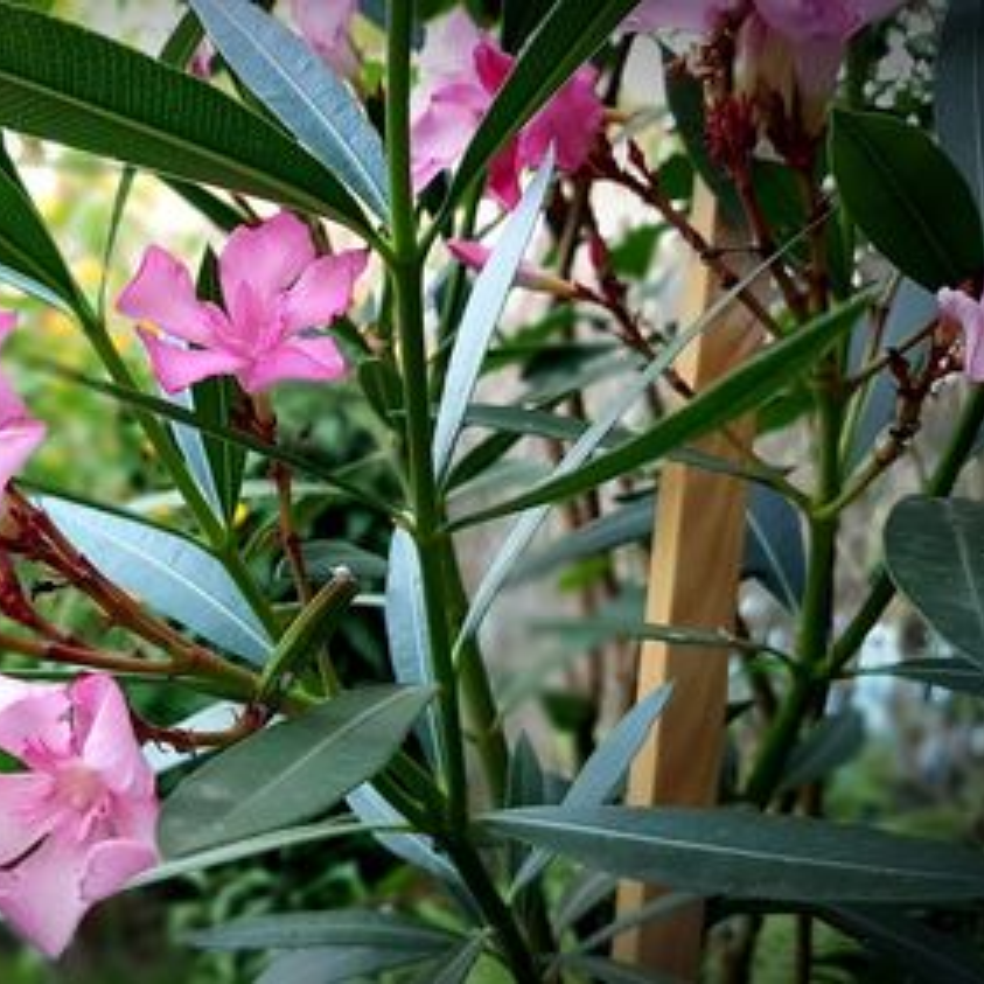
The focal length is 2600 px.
Seen from the camera, of the pink flower at column 36, row 807 and the plant stem at column 859, row 625 the further one is the plant stem.
In this photo, of the wooden stake and the narrow lance-shaped leaf at column 758, row 856, the one closer to the camera is the narrow lance-shaped leaf.
The straight-line distance between the narrow lance-shaped leaf at column 758, row 856 and the pink flower at column 36, row 807 is 145 mm.
